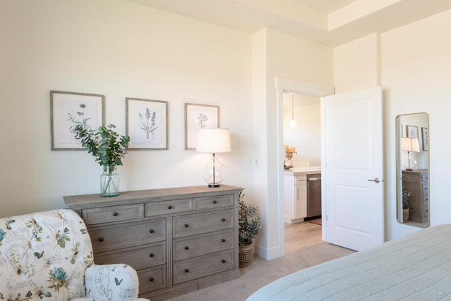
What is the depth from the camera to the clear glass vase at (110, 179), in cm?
259.4
